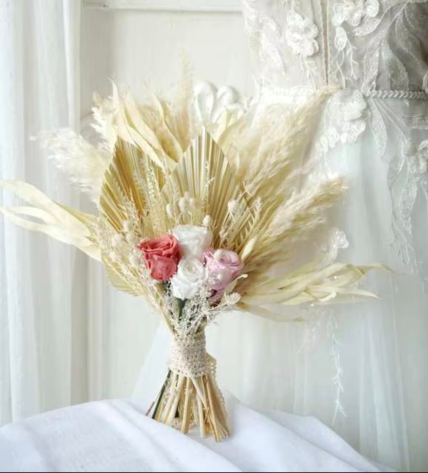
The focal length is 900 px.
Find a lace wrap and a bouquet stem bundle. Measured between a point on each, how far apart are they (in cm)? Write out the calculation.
Lace wrap: at (191, 356), depth: about 116.3 cm
Bouquet stem bundle: at (191, 391), depth: about 116.4 cm
Offset across the image: about 4.6 cm
Depth offset = 116.4 - 116.3 = 0.1 cm
Distance = sqrt(offset across the image^2 + depth offset^2) = sqrt(4.6^2 + 0.1^2) = 4.6 cm
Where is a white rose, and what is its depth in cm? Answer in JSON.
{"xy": [192, 240], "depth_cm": 110.8}
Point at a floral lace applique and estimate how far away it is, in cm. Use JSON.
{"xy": [343, 119], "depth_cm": 121.0}
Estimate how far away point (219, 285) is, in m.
1.10
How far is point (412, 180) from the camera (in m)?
1.21
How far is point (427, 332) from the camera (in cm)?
122.1
